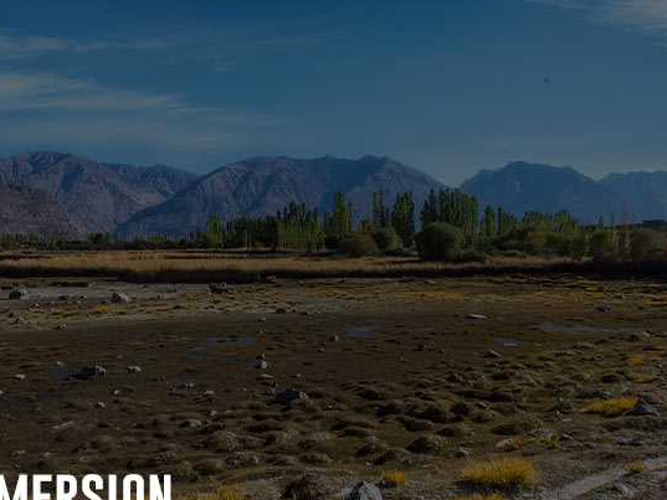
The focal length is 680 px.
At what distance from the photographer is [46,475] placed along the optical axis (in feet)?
46.0

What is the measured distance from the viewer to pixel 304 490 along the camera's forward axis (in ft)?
37.2

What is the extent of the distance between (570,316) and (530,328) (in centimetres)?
653

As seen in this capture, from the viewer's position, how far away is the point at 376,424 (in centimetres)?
1761

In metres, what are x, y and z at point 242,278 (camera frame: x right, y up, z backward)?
(-10.31, -3.28, -76.89)

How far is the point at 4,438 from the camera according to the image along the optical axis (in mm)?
16864

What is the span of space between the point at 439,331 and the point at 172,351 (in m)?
14.4

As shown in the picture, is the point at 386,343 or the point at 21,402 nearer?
the point at 21,402

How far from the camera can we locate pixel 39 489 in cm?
1320

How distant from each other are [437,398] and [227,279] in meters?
58.7

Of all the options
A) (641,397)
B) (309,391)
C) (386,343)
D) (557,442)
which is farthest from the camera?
(386,343)

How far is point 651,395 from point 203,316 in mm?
31337

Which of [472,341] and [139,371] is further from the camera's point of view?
[472,341]

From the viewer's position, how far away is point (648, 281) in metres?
71.1

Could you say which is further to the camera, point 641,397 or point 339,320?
point 339,320

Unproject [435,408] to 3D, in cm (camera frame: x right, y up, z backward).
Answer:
(278, -436, -1854)

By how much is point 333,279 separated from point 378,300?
2048cm

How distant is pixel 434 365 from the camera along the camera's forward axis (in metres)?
26.8

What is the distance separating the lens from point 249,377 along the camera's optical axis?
2456 centimetres

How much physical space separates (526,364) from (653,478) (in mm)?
15405

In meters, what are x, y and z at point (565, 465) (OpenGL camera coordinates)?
(4.22, -3.94, -12.34)

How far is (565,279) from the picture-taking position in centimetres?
7357

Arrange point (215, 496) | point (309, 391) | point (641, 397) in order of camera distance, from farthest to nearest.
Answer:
point (309, 391) > point (641, 397) > point (215, 496)
